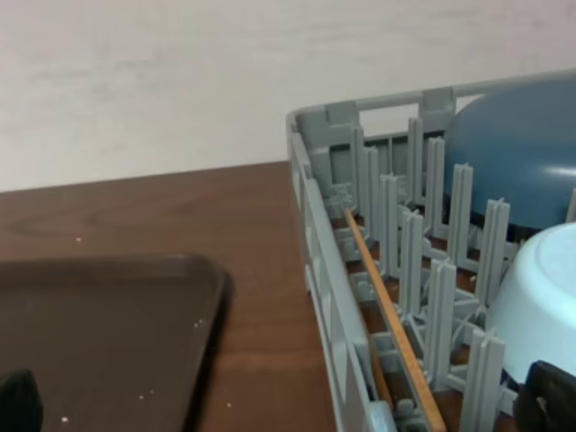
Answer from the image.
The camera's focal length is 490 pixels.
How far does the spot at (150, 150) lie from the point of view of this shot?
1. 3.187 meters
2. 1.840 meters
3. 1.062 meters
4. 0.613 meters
4. 0.613 meters
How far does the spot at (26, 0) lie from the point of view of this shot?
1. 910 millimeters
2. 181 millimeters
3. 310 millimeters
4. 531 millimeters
4. 531 millimeters
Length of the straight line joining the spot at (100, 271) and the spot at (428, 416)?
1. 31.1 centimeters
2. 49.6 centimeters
1. 31.1 centimeters
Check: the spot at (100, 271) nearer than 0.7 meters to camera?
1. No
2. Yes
2. Yes
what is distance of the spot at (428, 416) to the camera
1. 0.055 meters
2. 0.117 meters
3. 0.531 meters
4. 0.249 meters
4. 0.249 meters
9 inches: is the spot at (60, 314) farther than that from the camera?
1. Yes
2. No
1. Yes
